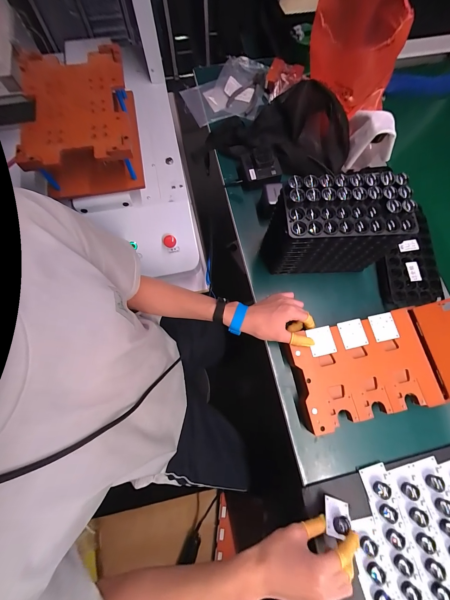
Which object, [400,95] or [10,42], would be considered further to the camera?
[400,95]

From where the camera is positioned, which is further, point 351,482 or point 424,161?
point 424,161

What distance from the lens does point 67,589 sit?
265mm

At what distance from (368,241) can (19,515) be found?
20.06 inches

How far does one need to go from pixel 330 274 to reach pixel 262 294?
149mm

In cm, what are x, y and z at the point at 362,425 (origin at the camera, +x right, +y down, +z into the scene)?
(24.5, 22.4, 45.4)

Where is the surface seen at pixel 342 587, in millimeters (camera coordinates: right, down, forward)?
(154, 376, 334)

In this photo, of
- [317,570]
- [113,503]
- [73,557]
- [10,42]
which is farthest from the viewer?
[113,503]

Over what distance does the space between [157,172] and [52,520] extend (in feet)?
2.04

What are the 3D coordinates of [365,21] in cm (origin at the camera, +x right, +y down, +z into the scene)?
(29.4, -58.2, 53.3)

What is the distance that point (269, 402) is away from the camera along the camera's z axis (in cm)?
87.0

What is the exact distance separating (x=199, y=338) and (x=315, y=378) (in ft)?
0.88

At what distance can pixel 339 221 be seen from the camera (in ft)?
1.26

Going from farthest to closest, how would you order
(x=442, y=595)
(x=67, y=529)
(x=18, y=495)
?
(x=442, y=595) → (x=67, y=529) → (x=18, y=495)

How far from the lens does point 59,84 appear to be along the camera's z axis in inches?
18.67

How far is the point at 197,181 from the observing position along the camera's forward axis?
0.74 meters

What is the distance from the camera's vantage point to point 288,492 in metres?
0.78

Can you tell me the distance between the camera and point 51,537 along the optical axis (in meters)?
0.22

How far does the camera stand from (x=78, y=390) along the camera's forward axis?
0.24m

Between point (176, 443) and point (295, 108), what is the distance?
722 millimetres

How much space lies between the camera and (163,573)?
1.174 ft

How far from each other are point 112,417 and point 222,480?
17.96 inches

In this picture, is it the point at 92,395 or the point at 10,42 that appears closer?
the point at 92,395
